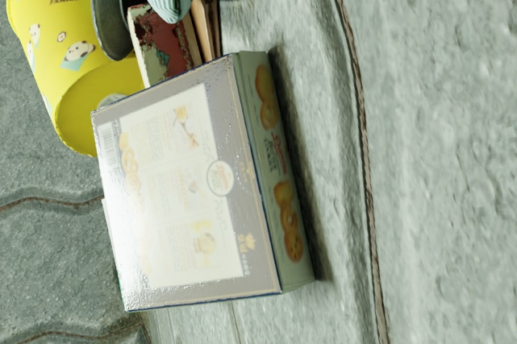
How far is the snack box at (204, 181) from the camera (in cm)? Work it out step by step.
Endpoints: (184, 72), (232, 300)
Real size ≈ 19.0 cm
Size in pixels = √((232 - 184)² + (300 - 72)²) = 233 px
Focal length ≈ 740 px
Depth = focal length · real size / size in pixels = 740 · 19.0 / 233 = 60.3 cm
